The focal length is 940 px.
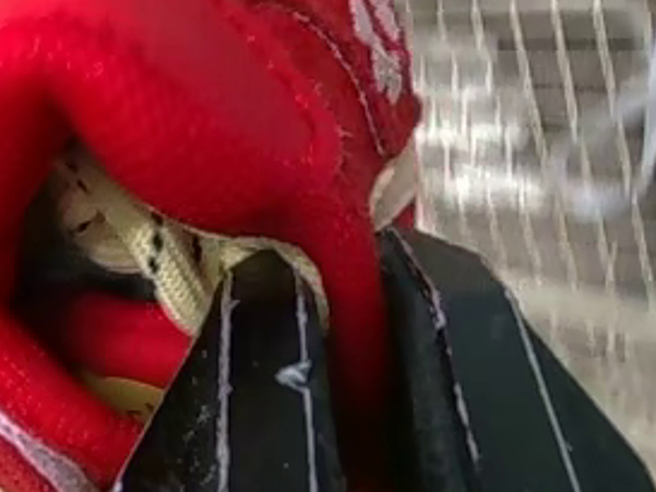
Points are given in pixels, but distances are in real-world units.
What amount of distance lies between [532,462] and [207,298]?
0.036m

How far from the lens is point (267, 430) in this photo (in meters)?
0.066

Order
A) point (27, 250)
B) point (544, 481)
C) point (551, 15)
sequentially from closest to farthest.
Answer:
point (544, 481) → point (27, 250) → point (551, 15)

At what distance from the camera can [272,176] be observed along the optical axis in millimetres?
73

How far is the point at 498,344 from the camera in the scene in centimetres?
7.3

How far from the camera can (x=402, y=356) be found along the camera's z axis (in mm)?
78

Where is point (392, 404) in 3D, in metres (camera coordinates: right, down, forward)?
(0.005, 0.013, 0.082)

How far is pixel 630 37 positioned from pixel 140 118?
17.6 cm

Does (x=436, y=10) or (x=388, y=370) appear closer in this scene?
(x=388, y=370)

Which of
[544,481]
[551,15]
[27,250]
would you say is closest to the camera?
[544,481]

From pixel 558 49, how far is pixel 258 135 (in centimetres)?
17.1

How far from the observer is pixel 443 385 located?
0.071 metres

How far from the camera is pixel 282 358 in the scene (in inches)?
2.83

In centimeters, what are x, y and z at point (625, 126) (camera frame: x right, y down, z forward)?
(7.1, -2.9, 22.8)

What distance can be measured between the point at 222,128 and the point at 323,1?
0.026 m

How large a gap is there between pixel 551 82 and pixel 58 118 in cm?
18.1

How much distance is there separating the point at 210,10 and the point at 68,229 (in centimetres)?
2.8

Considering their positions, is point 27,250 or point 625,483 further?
point 27,250

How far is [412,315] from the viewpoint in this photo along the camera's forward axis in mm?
79

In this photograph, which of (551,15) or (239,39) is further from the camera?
(551,15)

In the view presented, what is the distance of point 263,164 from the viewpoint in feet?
0.236

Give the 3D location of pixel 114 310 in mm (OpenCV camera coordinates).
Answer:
(-21, 6, 93)

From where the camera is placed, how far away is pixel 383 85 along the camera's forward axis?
0.093 metres
